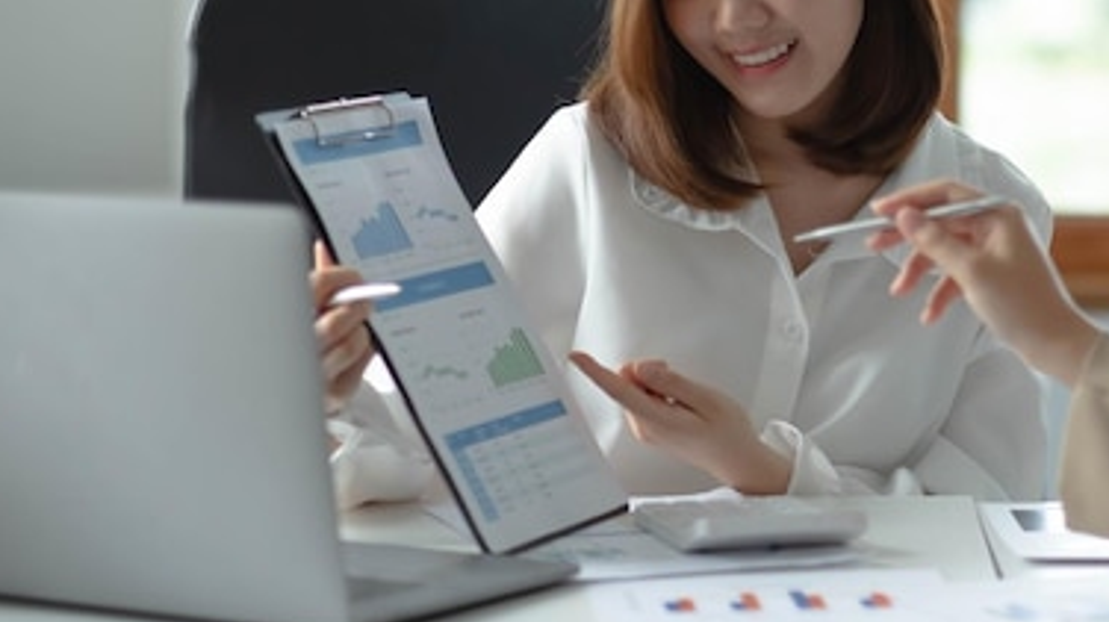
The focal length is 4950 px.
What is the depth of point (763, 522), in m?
3.247
